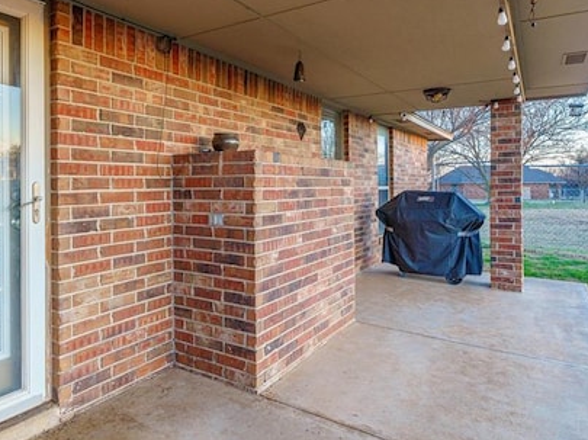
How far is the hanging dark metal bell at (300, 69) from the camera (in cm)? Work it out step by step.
Opposite edges: (299, 51), (299, 83)
Actual size ≈ 25.9 cm
Size in pixels = 83 − 51 = 32 px
Focal length ≈ 400 px
Distance = focal length × actual size ÷ size in pixels = 400 × 25.9 ÷ 32 = 323.8 cm
